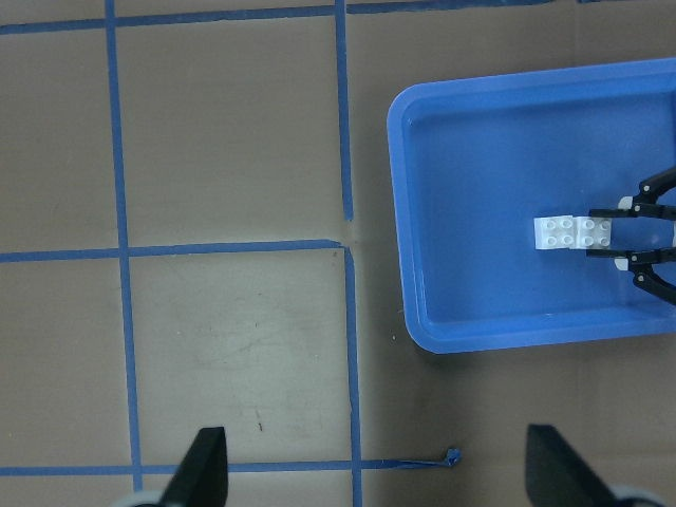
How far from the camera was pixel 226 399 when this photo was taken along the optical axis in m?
0.525

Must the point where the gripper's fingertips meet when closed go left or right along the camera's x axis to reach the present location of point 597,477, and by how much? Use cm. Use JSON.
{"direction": "right", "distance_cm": 4.8}

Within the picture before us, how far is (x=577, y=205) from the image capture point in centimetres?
50.1

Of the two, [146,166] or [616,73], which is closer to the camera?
[616,73]

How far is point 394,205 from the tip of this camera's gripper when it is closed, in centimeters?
33.6

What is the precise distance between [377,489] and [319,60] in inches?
17.94

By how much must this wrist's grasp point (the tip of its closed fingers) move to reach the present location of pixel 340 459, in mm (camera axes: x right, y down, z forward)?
(-13, 162, 364)

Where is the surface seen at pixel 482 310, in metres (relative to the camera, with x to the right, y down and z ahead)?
(0.147, 0.057, 0.510)

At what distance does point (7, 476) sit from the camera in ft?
1.759

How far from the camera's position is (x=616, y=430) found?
514mm

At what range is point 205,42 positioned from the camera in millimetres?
505

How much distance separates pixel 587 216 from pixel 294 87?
329 mm

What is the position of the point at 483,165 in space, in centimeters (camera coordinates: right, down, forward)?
(14.6, -9.2, 50.2)

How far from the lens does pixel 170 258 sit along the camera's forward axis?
518 millimetres

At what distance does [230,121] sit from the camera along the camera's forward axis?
1.669ft

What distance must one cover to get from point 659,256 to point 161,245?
0.481 m

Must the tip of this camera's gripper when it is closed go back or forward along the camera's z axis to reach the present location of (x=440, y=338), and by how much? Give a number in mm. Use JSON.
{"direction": "forward", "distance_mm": 325}

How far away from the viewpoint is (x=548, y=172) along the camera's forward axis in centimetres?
50.0

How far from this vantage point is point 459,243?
50.7 cm

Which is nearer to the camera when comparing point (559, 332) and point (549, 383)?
point (559, 332)

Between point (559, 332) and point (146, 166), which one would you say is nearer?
point (559, 332)

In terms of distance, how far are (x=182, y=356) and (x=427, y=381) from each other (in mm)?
262

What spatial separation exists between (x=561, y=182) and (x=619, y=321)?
0.150 metres

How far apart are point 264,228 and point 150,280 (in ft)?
0.439

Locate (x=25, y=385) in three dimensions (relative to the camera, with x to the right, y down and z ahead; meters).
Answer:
(-0.342, 0.141, 0.530)
